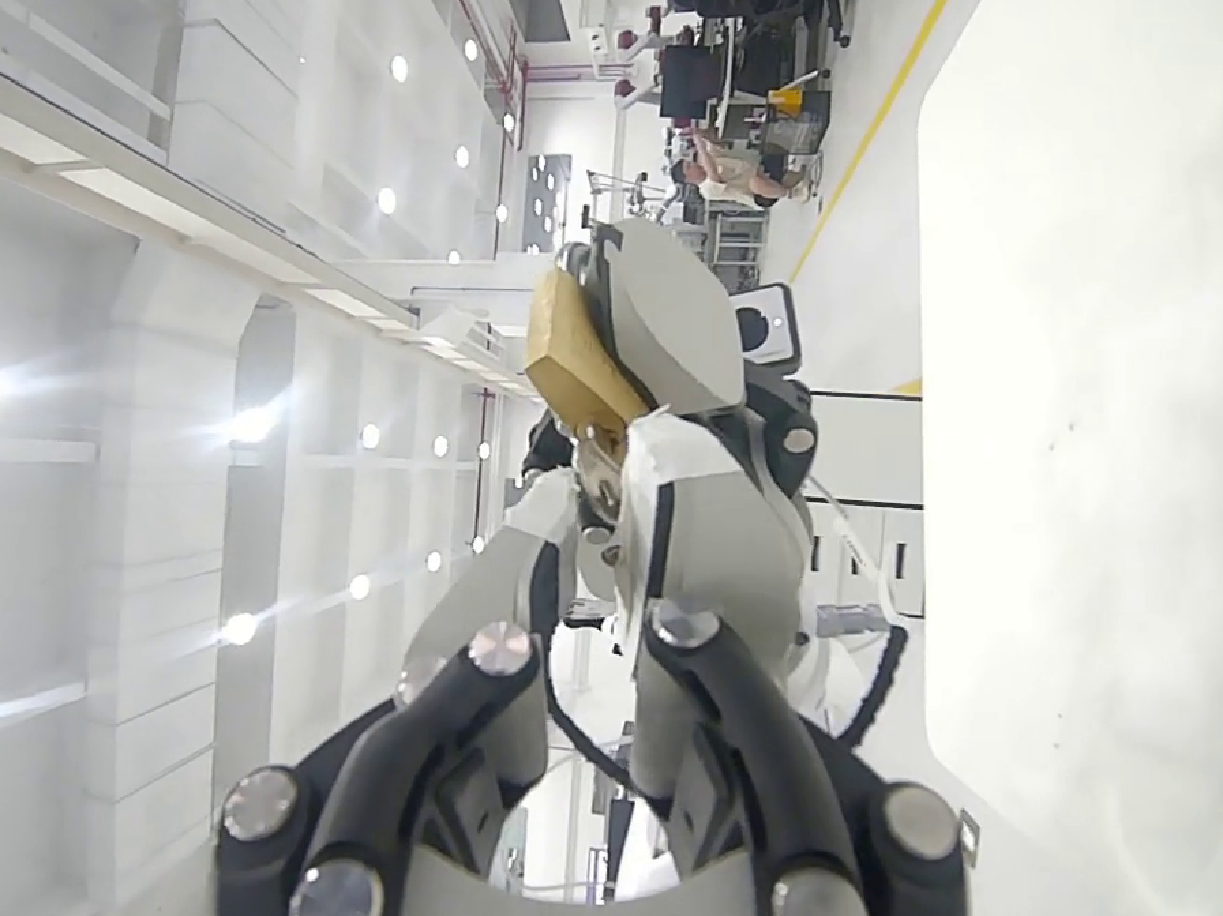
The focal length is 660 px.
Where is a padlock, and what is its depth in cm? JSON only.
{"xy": [567, 363], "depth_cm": 14.4}
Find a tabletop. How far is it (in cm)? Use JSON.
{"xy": [1150, 435], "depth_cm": 29.8}
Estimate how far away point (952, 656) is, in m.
0.52
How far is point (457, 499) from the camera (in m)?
6.46
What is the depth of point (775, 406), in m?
0.18
